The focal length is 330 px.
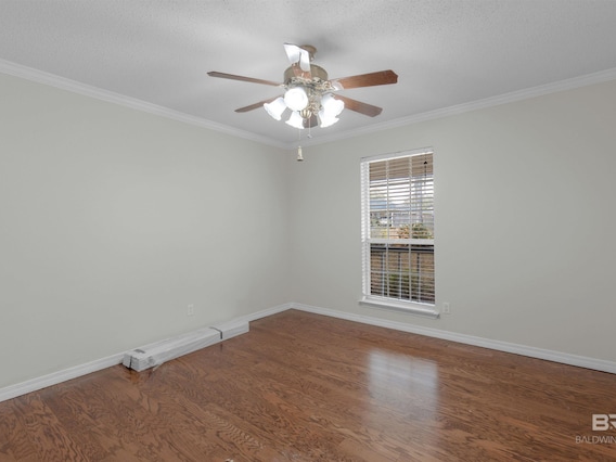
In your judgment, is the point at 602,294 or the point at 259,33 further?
the point at 602,294

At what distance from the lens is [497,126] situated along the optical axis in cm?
321

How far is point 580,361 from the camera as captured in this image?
2.82 meters

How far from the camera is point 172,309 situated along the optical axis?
11.8 feet

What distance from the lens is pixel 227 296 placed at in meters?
4.16

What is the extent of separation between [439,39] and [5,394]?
4.05 metres

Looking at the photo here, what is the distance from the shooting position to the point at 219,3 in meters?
1.84

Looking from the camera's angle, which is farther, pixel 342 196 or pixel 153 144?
pixel 342 196

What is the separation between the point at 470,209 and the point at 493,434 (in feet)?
6.99

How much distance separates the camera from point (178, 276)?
365cm

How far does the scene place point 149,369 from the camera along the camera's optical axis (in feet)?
9.91

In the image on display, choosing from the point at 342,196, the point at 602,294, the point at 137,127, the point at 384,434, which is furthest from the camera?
the point at 342,196

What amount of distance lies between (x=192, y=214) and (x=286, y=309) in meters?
2.06

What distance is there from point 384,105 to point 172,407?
3285mm

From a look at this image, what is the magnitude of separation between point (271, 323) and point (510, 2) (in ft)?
12.7

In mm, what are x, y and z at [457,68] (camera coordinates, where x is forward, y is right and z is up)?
(2587, 1200, 1302)

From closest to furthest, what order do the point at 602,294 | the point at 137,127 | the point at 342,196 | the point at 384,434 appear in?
the point at 384,434, the point at 602,294, the point at 137,127, the point at 342,196

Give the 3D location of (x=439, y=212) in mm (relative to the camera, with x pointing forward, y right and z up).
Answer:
(3614, 1479, 212)

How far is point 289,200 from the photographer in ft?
16.5

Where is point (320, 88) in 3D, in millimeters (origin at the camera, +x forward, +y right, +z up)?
(2186, 86, 955)

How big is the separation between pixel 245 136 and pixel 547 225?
11.6 ft

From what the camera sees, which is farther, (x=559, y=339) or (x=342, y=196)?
(x=342, y=196)

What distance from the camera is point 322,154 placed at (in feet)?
15.1
